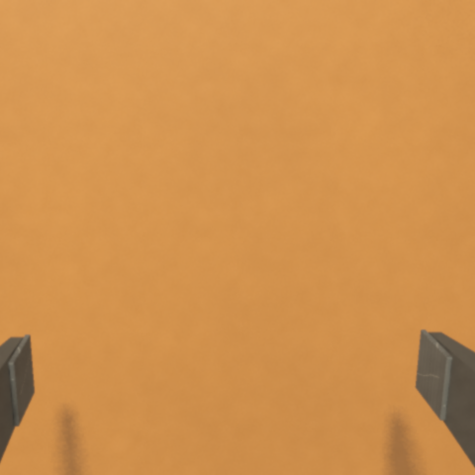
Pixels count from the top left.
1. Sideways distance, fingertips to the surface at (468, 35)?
right 2.5in
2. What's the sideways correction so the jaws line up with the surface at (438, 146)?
right 2.3in
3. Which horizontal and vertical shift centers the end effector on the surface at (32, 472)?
left 2.2in and down 2.0in
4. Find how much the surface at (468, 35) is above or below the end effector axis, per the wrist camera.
up 2.9in
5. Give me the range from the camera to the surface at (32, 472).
7.2in
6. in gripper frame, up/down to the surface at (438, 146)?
up 1.8in
